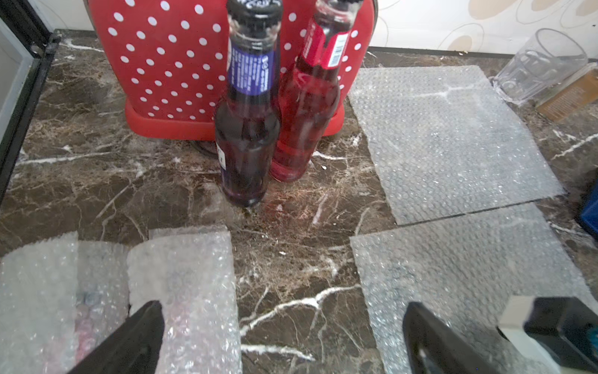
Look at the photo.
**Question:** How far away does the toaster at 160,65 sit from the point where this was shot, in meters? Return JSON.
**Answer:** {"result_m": 0.210}

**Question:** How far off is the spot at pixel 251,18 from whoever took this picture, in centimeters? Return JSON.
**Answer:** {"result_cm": 11.1}

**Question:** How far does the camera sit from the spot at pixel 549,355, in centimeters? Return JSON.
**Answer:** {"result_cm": 18.0}

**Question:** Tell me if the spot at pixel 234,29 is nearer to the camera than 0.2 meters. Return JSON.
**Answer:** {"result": true}

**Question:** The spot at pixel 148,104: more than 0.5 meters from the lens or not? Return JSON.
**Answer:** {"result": false}

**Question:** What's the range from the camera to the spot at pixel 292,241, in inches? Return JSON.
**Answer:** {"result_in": 11.5}

